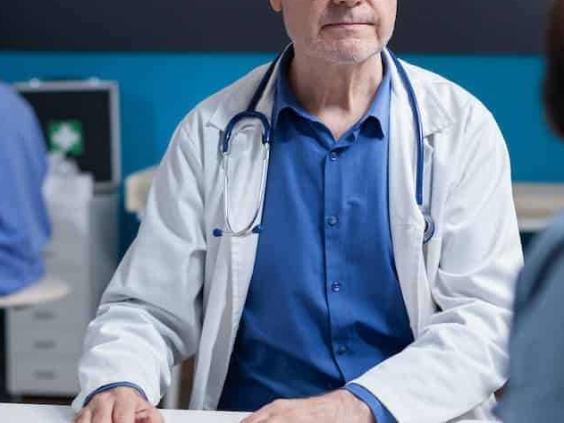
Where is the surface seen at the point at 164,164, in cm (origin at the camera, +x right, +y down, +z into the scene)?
(-18, -7, 179)

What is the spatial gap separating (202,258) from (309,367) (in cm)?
23

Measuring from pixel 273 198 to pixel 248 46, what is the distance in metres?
2.83

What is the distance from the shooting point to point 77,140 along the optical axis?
4.34 m

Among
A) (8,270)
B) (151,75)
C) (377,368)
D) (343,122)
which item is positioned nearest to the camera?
(377,368)

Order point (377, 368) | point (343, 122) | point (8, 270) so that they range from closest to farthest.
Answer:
point (377, 368) < point (343, 122) < point (8, 270)

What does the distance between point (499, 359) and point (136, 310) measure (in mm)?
517

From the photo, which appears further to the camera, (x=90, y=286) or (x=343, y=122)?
(x=90, y=286)

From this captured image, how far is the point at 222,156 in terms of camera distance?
1.76 m

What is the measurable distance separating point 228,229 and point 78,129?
2723 mm

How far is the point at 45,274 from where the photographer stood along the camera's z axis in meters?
3.90

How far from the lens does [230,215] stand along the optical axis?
173 cm

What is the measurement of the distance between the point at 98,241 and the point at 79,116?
0.47m

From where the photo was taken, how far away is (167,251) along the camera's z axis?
173 centimetres

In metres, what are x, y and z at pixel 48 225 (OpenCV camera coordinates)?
(-0.76, 0.05, 3.86)

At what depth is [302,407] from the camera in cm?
139

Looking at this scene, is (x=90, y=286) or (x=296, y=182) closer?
(x=296, y=182)

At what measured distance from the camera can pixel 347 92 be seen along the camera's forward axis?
1.80m

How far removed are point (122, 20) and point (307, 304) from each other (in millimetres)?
3053

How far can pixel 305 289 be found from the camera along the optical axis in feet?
5.64

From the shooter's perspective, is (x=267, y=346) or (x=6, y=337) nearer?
(x=267, y=346)

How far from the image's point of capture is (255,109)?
1801 millimetres

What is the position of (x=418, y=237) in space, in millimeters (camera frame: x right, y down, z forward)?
(198, 38, 1692)
